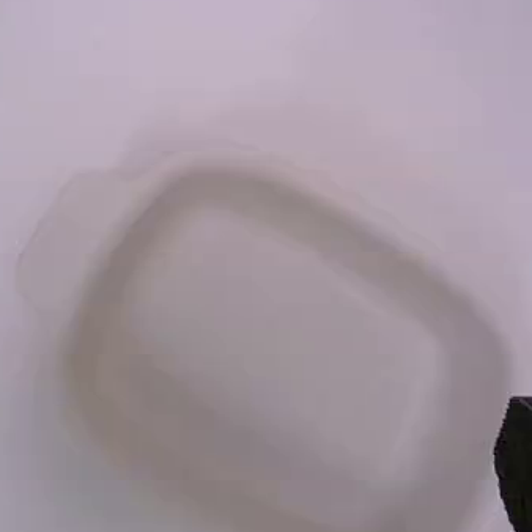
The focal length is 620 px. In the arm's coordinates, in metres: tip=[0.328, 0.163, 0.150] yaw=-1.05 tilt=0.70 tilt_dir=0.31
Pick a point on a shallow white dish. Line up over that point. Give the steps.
Shallow white dish: pixel (285, 347)
Where the gripper would land: (139, 382)
Gap right in the picture ≈ 0.068 m
Gap up in the picture ≈ 0.015 m
Picture right, in the arm's axes = (cos(yaw), sin(yaw)) = (cos(-1.05), sin(-1.05)) = (0.498, -0.867)
Picture up, in the arm's axes = (-sin(yaw), cos(yaw)) = (0.867, 0.498)
Move = gap right × picture right + gap up × picture up = 0.068 × (0.498, -0.867) + 0.015 × (0.867, 0.498) = (0.047, -0.051) m
Target = tip + move = (0.328, 0.163) + (0.047, -0.051) = (0.375, 0.112) m
Distance to move = √(0.047² + (-0.051)²) = 0.069 m
Lined up to begin with (within 0.02 m)? 0.069 ≥ 0.02, so no
